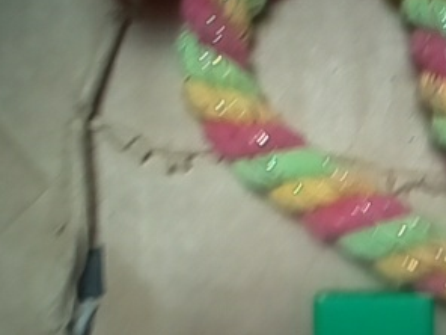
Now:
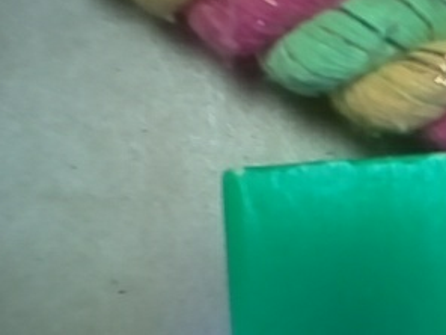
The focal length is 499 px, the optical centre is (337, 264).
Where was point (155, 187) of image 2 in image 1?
[274, 290]
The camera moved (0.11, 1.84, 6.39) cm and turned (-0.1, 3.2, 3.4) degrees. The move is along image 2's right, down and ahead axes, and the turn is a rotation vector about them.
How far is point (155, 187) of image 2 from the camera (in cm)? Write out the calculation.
In image 1: (274, 290)
Lens distortion: small
Corrected for the turn = (274, 290) rotated by (0.1, -3.2, -3.4) degrees = (247, 294)
Parallax in y = 294 - 187 = 107 px
Pixels from centre = 294 - 264 = 30 px
Depth = (focal length * move down - pixels from centre * move ahead) / parallax = (499 * 1.84 - 30 * 6.39) / 107 = (918.16 - 191.7) / 107 = 726.46 / 107 = 6.8 cm
